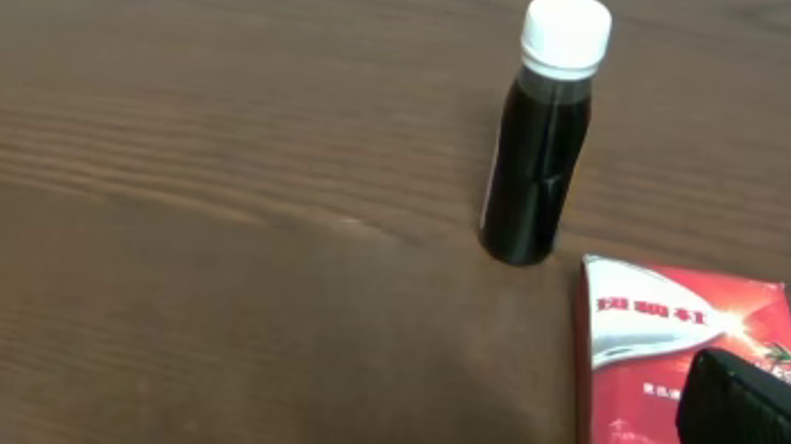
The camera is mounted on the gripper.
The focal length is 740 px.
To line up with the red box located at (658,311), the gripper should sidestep right.
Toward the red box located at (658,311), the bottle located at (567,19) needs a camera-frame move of 3.4 cm right, 10.2 cm down and 0.4 cm forward.
